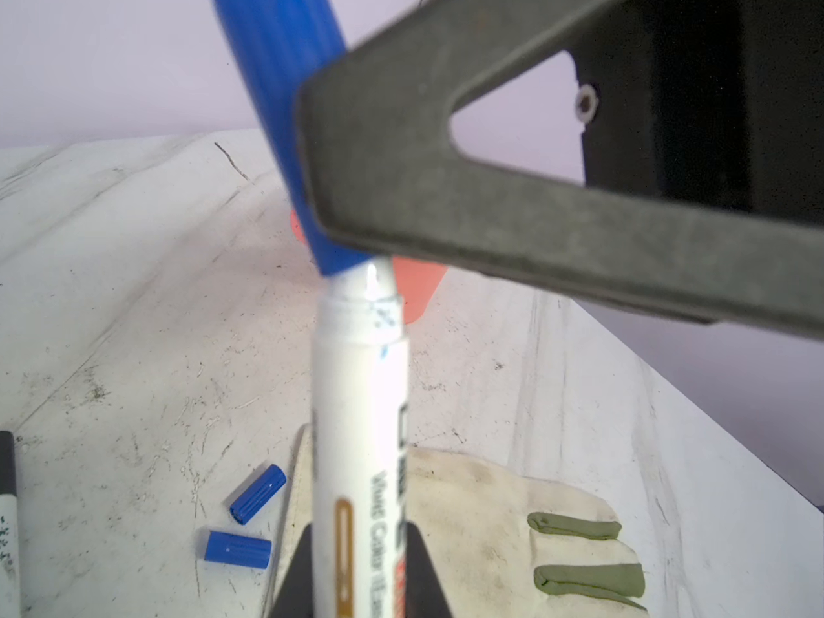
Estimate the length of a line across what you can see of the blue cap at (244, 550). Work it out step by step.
Actual span: about 3.4 cm
Edges: (207, 545), (270, 554)
Apparent span = sqrt((270 - 207)^2 + (554 - 545)^2) = 64 px
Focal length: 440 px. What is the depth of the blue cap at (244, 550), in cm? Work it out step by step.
Distance from the camera = focal length * actual span / apparent span = 440 * 3.4 / 64 = 23.4 cm
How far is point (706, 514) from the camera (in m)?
0.379
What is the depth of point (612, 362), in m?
0.479
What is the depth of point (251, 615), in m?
0.228
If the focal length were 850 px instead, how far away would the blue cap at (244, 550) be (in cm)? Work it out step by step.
Distance from the camera = focal length * actual span / apparent span = 850 * 3.4 / 64 = 45.2 cm
